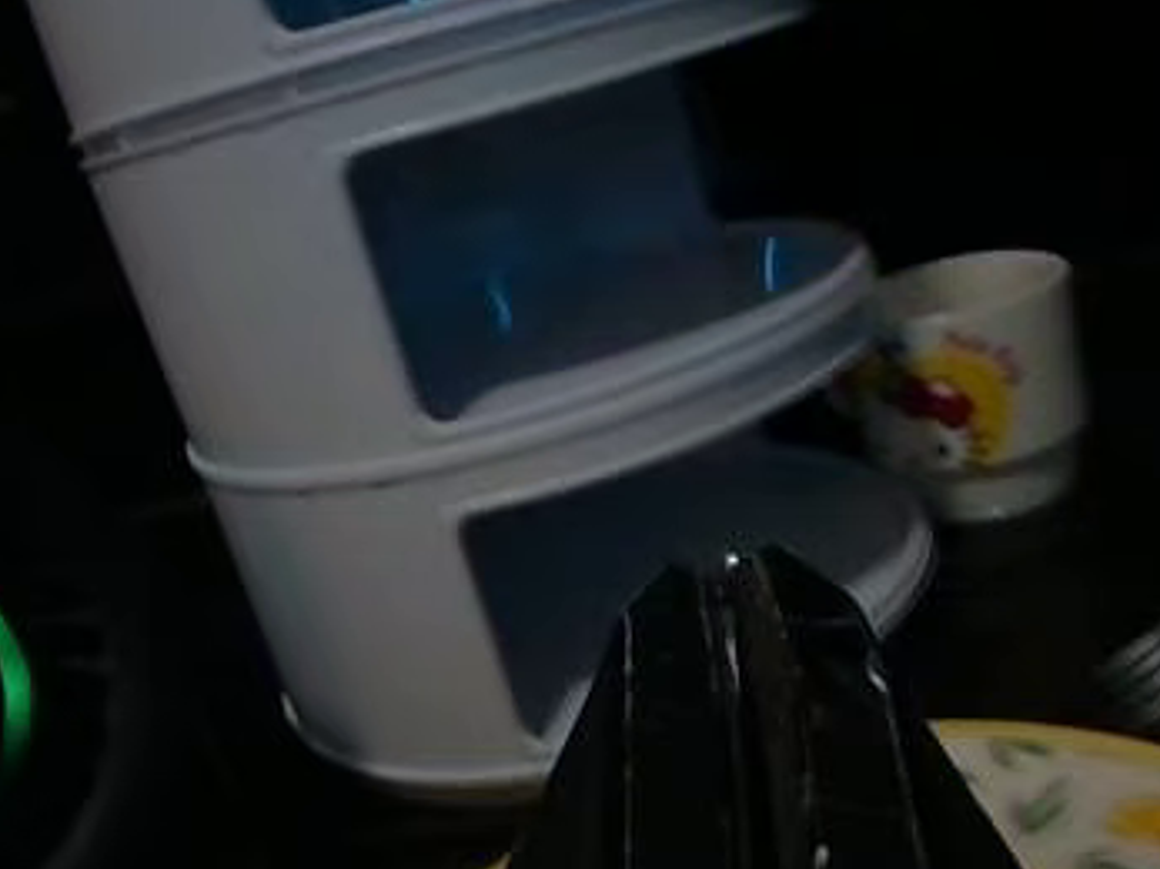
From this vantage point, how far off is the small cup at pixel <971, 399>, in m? Roughly 0.476 meters
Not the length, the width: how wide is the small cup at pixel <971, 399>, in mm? Roughly 77 millimeters
